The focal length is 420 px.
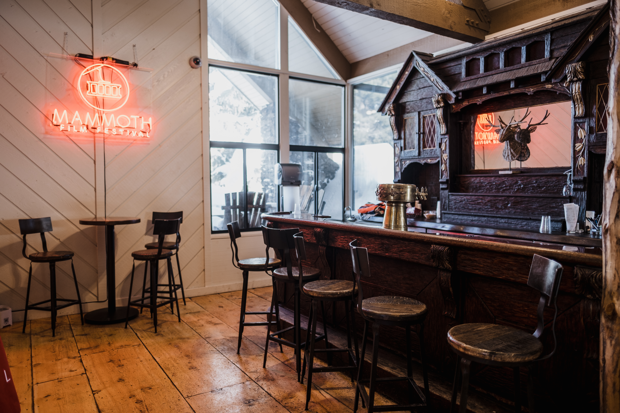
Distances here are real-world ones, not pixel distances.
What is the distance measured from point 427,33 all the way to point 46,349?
5.44 meters

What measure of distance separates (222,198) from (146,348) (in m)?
2.44

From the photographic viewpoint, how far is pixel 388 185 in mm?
2896

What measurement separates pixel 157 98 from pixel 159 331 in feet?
9.02

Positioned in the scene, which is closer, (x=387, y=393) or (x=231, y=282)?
(x=387, y=393)

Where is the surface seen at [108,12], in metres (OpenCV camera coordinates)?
(-2.28, -2.20, 4.72)

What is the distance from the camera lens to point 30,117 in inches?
171

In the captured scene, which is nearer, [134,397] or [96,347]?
[134,397]

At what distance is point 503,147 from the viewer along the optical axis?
4.34m

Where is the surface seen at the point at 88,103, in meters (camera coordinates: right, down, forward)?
(-2.46, -1.15, 4.63)

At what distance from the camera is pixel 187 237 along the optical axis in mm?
5270

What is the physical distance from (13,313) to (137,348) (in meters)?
1.76

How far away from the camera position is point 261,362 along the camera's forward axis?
3.25 metres

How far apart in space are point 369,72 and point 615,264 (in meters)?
5.18

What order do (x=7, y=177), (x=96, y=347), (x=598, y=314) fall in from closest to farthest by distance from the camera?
(x=598, y=314)
(x=96, y=347)
(x=7, y=177)

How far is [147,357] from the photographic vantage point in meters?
3.38

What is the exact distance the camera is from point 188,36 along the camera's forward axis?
205 inches

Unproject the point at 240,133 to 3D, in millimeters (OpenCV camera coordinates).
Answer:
(-958, -1004, 5691)

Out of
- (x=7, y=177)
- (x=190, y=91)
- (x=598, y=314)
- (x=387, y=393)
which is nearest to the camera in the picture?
(x=598, y=314)

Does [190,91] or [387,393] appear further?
[190,91]

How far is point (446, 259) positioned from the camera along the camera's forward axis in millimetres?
2396

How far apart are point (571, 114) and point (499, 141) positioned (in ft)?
2.66

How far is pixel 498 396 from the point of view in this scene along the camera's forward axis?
2.26 meters
